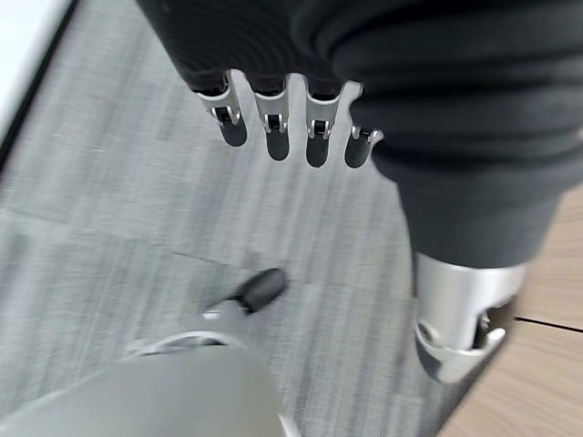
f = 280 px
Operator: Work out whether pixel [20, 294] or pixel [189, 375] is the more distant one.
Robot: Pixel [20, 294] is further away.
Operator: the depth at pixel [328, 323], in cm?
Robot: I'd say 61.4 centimetres.
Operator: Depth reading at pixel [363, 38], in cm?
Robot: Close to 5.1 centimetres.
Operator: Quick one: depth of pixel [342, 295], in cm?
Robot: Looks like 62.5 centimetres.
